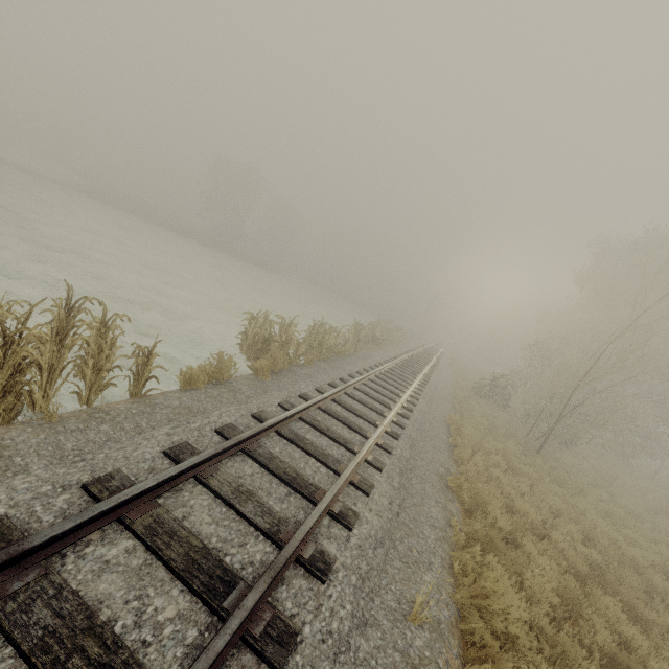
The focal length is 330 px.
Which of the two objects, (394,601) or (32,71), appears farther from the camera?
(32,71)

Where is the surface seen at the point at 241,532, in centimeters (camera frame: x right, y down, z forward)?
(-103, 220, 372)

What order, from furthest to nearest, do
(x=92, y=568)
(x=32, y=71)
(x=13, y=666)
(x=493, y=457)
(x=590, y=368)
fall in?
(x=32, y=71), (x=590, y=368), (x=493, y=457), (x=92, y=568), (x=13, y=666)

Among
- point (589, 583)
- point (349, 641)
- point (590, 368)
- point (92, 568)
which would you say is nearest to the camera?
point (92, 568)

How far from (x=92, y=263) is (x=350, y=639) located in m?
15.7

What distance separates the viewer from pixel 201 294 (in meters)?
17.6

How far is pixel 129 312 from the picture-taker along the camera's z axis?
1077 centimetres

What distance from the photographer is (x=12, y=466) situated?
3402 mm

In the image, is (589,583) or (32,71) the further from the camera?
(32,71)

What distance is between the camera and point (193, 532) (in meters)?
3.45

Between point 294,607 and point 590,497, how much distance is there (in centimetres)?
1362

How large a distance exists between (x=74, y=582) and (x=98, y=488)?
3.05ft

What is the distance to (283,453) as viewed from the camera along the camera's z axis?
5.53 meters

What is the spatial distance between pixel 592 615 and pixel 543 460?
9.60 meters

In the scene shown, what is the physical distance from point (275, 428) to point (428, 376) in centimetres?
1486

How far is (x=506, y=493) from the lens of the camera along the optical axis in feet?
29.7

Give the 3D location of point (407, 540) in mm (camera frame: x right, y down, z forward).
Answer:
(1105, 3139, 5086)

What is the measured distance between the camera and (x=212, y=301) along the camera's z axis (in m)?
17.2

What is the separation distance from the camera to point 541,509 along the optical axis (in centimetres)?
943

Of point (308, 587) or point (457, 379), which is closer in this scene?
point (308, 587)

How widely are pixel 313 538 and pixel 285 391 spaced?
4315 millimetres

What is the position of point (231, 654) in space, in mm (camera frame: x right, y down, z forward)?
(-804, 2503, 2613)
